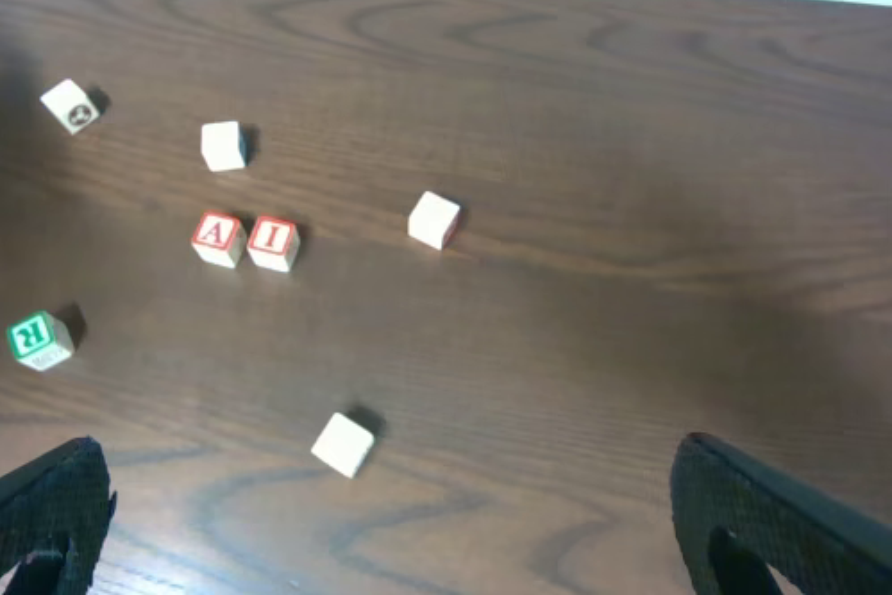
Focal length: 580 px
> From the camera's angle, does the cube at x=42, y=347 head right if it's pushed away from the block at x=344, y=444? Return JSON.
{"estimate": "no"}
> If the two objects switched spots, which would shift right in the camera's view, the block at x=344, y=444 or the cube at x=42, y=347? Return JSON.
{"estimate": "the cube"}
